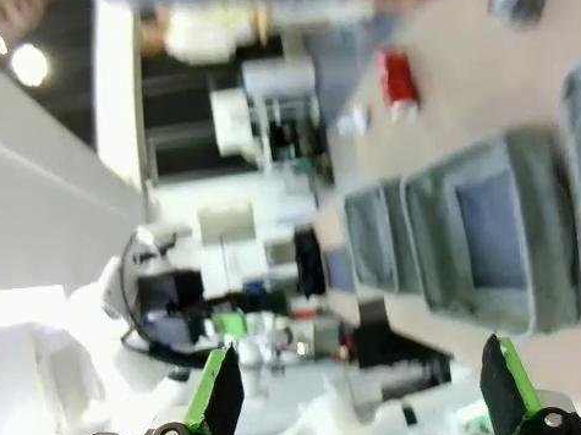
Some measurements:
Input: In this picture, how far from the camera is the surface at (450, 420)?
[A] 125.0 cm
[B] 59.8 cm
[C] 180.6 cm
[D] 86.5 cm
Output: D
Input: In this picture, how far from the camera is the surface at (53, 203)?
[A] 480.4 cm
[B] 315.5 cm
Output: B
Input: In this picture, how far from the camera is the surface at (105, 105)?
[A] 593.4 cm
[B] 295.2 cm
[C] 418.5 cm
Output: A
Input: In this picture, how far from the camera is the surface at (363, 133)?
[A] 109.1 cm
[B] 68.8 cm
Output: A
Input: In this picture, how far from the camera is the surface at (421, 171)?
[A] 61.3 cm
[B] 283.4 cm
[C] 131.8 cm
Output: A
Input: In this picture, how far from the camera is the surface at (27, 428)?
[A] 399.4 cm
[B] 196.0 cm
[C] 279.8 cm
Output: B
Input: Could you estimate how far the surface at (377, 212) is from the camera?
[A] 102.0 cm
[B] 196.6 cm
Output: A
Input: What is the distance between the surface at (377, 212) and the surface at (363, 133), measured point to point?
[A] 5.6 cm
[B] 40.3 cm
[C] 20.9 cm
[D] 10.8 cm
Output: C
